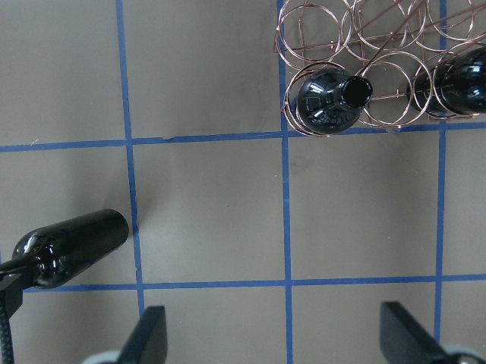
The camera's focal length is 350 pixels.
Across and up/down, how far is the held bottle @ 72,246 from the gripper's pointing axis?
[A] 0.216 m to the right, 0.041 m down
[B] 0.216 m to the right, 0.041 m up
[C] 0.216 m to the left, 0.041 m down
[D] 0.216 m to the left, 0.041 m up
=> [C]
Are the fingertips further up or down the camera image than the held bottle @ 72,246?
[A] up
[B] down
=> [B]
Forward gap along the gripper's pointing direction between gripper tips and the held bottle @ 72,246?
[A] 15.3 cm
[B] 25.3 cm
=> [B]
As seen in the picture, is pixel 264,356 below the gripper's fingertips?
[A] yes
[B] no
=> [A]
